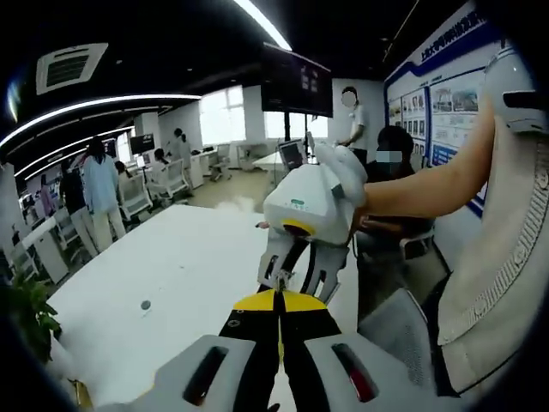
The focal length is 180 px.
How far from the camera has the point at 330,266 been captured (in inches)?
6.54

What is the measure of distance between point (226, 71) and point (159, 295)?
4.603 m

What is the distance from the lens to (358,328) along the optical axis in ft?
1.129

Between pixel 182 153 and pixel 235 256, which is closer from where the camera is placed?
pixel 235 256

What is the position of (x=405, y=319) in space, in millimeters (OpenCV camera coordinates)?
(241, 214, 228)

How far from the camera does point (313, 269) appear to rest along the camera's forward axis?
17.7 cm

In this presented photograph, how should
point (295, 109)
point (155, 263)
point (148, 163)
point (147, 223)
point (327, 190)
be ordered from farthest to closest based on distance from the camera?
point (148, 163) → point (147, 223) → point (295, 109) → point (155, 263) → point (327, 190)

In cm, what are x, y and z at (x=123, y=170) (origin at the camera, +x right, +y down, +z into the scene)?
(-223.1, -51.3, 187.9)

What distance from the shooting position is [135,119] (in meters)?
4.501

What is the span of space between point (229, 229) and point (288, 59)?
2.906 feet

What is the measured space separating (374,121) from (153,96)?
548.2cm

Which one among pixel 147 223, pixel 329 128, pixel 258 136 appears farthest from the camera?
pixel 258 136

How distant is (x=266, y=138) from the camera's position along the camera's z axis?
4.875 meters

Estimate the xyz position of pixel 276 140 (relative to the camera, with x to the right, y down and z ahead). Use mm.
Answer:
(-30, -1783, 4731)

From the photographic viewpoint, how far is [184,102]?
16.076 feet

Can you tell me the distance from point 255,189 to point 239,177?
117.7cm

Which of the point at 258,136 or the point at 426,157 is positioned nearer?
the point at 426,157

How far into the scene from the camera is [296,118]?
4491 millimetres

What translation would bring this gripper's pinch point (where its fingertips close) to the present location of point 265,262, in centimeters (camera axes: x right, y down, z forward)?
(-1.0, 0.9, 6.1)

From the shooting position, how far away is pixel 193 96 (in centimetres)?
435.9

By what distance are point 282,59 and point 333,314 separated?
101.6 centimetres

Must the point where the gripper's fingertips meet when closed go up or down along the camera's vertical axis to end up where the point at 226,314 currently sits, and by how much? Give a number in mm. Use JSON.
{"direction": "down", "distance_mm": 241}

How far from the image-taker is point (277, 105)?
2.405 ft

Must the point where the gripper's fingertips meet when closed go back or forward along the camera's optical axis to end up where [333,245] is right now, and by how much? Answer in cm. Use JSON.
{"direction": "forward", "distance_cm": 4.1}

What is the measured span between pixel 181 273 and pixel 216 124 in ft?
17.971

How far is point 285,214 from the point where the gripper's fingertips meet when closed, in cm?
4.6
